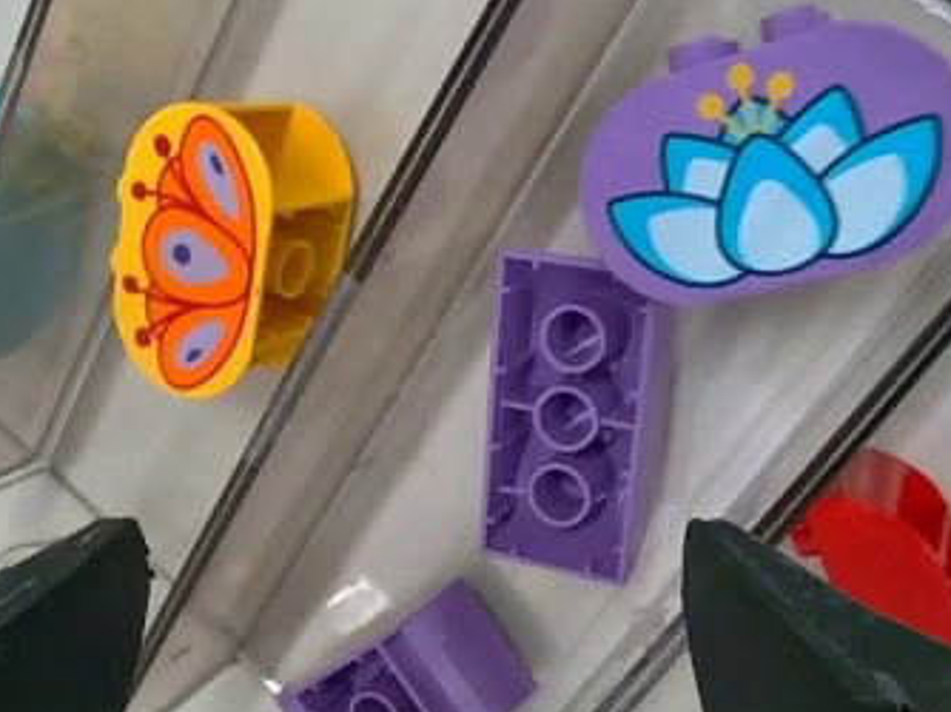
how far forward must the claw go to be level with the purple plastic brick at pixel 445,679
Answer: approx. 3.0 cm
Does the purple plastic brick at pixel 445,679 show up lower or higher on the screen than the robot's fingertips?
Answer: lower
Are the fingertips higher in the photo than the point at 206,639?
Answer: yes
